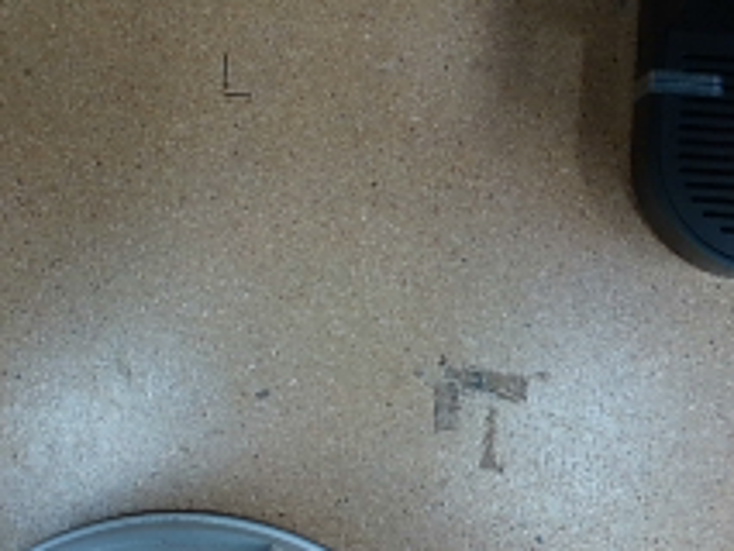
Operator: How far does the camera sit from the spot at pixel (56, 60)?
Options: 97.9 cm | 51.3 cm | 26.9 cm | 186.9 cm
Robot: 51.3 cm
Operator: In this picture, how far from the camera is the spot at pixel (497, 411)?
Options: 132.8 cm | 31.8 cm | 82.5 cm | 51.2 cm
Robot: 51.2 cm
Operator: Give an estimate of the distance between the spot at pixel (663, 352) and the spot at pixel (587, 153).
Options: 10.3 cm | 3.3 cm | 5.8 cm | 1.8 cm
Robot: 10.3 cm
